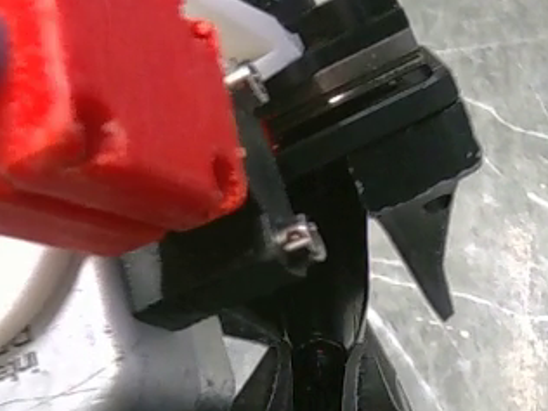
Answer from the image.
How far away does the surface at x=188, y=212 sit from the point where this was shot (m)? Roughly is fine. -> Roughly 0.08 m
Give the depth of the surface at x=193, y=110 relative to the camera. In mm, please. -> Roughly 80 mm
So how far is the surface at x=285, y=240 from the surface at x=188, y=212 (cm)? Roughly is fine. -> Roughly 2 cm
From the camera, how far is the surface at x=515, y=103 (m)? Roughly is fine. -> Roughly 0.46 m
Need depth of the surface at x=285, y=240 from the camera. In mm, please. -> Roughly 95 mm
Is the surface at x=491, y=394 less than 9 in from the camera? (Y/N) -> N
